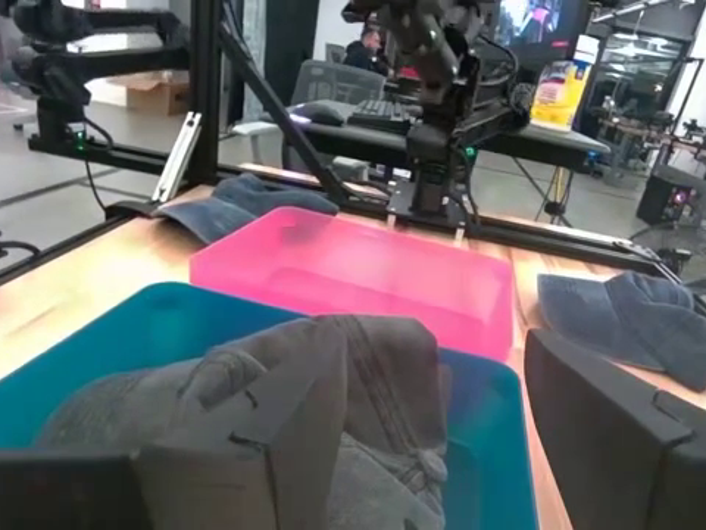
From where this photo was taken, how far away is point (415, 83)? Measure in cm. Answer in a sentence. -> That's 65.1 centimeters.
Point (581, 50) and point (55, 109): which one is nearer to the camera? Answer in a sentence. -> That's point (55, 109).
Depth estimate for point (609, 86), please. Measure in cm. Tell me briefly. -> Looks like 422.6 centimeters.
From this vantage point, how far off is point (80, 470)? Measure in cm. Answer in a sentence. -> Its depth is about 3.6 centimeters.
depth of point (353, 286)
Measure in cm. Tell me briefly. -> Estimated at 51.0 centimeters.
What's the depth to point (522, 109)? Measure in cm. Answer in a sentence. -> Its depth is about 82.0 centimeters.
